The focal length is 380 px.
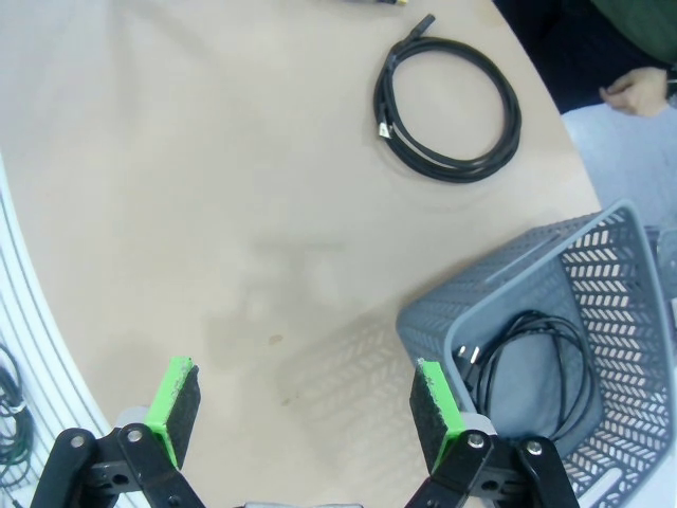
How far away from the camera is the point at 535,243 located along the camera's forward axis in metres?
0.298

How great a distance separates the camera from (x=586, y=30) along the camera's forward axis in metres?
0.478

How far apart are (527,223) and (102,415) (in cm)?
47.3

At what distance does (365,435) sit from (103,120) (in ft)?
1.297

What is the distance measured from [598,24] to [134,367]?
810 mm

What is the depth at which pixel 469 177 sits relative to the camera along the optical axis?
351 mm

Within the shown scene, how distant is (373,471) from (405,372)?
0.355ft

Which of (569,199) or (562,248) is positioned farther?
(569,199)

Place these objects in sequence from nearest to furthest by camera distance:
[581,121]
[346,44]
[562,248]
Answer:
[562,248] → [346,44] → [581,121]

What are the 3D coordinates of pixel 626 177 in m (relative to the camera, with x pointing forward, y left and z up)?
(1.456, -1.394, 0.414)

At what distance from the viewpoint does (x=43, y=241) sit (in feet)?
0.958

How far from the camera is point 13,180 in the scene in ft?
0.933

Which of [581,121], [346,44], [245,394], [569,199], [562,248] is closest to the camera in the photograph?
[562,248]

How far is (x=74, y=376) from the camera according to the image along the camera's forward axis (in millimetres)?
295

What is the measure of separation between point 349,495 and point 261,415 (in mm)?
126

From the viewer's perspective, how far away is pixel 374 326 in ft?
1.131

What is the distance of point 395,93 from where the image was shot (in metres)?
0.352

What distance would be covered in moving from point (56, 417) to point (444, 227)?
0.435 metres

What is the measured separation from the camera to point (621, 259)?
0.293m

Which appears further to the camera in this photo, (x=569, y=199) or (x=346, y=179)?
(x=569, y=199)

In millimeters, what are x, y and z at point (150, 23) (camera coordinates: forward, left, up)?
(310, 195, 248)

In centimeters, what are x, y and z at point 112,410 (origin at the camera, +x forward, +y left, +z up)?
(30.2, 21.4, -13.9)
